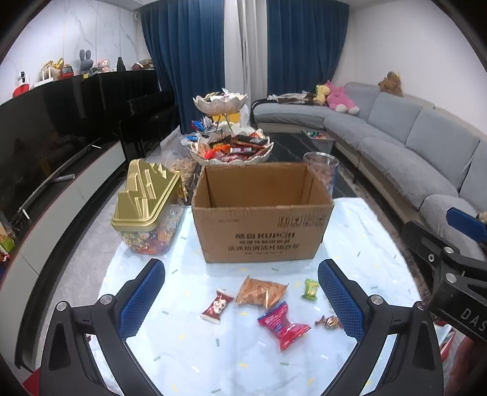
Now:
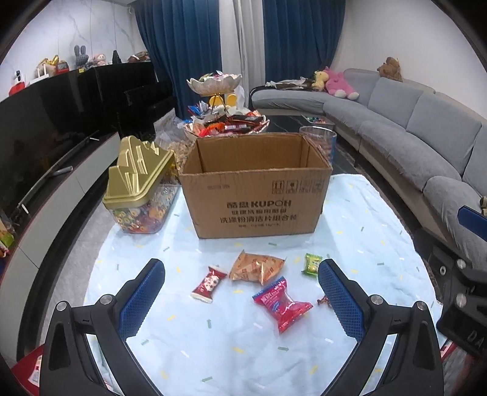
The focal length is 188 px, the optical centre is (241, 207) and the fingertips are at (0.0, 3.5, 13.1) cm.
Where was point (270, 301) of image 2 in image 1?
[273, 323]
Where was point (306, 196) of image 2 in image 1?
[308, 229]
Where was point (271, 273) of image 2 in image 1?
[275, 298]
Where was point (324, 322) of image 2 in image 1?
[321, 340]
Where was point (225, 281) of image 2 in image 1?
[232, 304]
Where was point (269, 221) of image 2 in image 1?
[273, 250]
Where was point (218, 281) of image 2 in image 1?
[225, 304]
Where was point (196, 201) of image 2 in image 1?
[206, 231]
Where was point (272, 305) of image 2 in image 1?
[275, 326]
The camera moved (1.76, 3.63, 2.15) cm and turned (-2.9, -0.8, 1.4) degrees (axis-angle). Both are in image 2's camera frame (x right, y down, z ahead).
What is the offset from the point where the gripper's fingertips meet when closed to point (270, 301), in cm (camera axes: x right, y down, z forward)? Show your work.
Match in image 1: (273, 323)
Lens distortion: too large to triangulate
Depth by eye ≈ 23.7 cm
Right of the camera ≈ 4.1 cm
Down from the camera ≈ 13.3 cm
Offset = (right, down, depth) - fingertips = (4.1, 13.3, 23.7) - (0.0, 3.5, 13.1) = (4.1, 9.8, 10.6) cm
Between the fingers? no
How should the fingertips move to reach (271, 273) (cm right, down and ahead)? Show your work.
Match in image 1: (275, 298)
Lens distortion: too large to triangulate
Depth by eye ≈ 26.6 cm
Right of the camera ≈ 4.6 cm
Down from the camera ≈ 10.0 cm
Offset = (right, down, depth) - fingertips = (4.6, 10.0, 26.6) - (0.0, 3.5, 13.1) = (4.6, 6.5, 13.5) cm
Between the fingers? no
